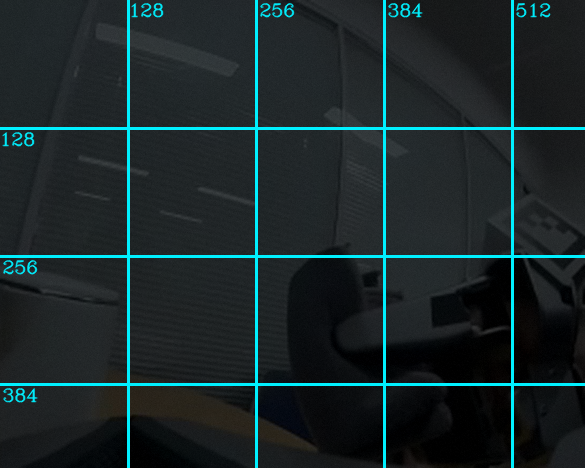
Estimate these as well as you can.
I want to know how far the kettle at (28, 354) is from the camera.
It's 14.9 cm away.
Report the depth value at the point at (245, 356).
About 105.5 cm.
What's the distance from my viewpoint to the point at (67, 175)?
Somewhere near 75.4 cm.
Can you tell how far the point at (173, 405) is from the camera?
I'd say 66.7 cm.
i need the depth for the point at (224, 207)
104.3 cm from the camera.
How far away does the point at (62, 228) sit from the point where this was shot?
The depth is 73.6 cm.
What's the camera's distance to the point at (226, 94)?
108.8 cm or so.
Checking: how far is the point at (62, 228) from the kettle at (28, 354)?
75.4 cm
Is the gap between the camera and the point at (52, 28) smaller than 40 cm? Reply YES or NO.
NO.
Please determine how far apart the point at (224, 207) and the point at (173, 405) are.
That's roughly 62.6 cm.
